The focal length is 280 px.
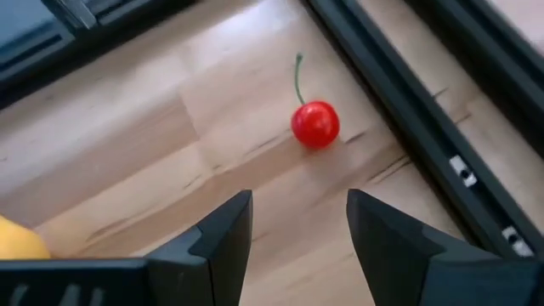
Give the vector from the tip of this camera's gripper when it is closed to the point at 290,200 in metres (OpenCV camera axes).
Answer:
(-0.004, 0.007, 0.045)

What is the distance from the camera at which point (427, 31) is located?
0.548ft

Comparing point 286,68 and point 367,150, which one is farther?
point 286,68

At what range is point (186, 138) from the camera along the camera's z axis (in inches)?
6.91

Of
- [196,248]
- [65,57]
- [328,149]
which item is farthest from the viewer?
[65,57]

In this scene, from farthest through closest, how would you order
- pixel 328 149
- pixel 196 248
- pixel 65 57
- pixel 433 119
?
pixel 65 57
pixel 328 149
pixel 433 119
pixel 196 248

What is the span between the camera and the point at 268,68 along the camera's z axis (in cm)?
17.9

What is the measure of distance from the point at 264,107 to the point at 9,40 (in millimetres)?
203

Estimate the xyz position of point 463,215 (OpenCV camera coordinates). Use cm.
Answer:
(8.7, 2.9, 12.8)

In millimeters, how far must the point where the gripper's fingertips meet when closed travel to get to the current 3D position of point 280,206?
47

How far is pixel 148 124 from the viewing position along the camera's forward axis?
0.18 meters

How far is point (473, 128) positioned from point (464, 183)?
0.128ft

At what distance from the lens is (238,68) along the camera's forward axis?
0.18 meters

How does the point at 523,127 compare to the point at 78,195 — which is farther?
the point at 78,195

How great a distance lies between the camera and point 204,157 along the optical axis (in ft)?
0.56

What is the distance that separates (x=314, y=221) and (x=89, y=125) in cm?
16.8

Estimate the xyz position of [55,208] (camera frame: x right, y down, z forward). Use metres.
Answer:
(-0.146, 0.036, 0.179)

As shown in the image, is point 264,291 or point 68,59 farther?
point 68,59

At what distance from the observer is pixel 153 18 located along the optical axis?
205 millimetres

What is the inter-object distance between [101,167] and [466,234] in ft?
0.71

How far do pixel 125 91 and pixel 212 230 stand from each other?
0.543 feet

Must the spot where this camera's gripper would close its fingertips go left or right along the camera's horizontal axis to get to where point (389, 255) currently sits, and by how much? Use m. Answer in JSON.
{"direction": "right", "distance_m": 0.019}

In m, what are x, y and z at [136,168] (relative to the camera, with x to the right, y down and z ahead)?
(-0.091, 0.010, 0.176)

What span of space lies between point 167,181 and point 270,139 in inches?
2.71

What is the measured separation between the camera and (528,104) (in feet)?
0.45

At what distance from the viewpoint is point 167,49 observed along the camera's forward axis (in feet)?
0.65

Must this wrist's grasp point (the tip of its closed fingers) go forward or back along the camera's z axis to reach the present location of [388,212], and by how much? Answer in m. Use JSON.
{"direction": "back", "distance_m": 0.026}
